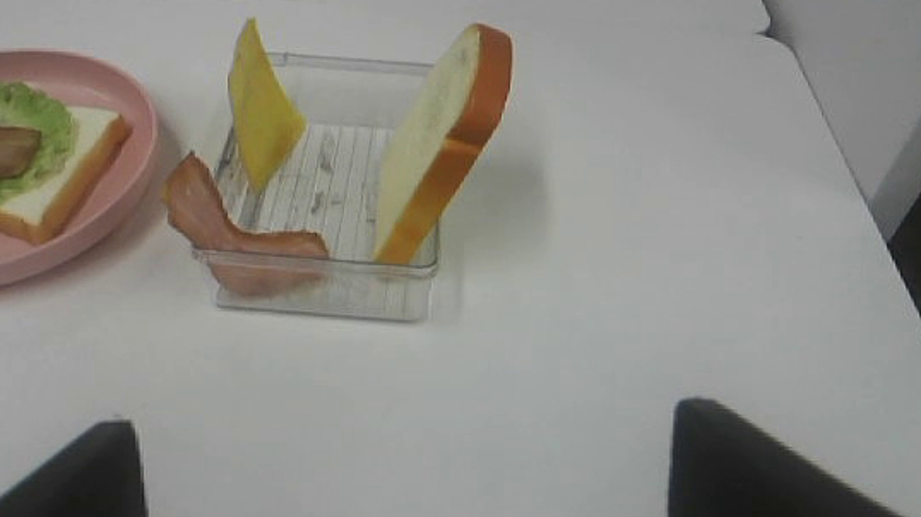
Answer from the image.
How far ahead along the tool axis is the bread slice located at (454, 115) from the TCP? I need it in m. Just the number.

0.33

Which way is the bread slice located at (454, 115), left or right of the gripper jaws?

right

